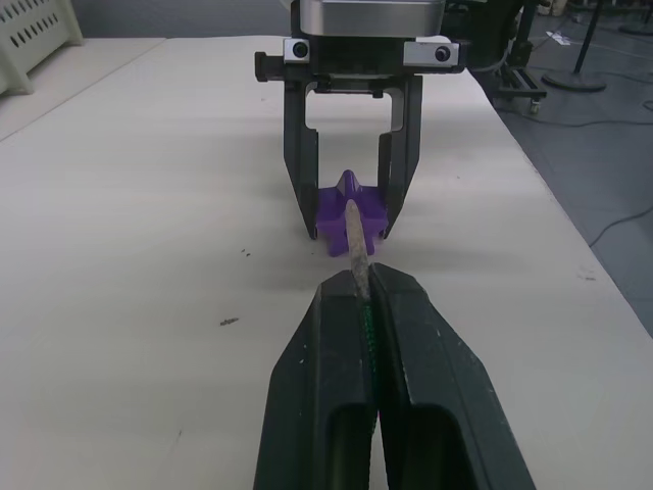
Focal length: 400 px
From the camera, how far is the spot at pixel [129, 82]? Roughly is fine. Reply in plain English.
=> Estimated at 42cm.
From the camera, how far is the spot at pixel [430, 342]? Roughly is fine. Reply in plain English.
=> Estimated at 7cm.
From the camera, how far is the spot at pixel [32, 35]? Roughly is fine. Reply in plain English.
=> Estimated at 41cm.
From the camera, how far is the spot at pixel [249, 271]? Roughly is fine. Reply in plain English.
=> Estimated at 19cm.
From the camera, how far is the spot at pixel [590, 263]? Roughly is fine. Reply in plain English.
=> Estimated at 19cm.
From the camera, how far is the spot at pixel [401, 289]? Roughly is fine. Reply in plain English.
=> Estimated at 8cm.
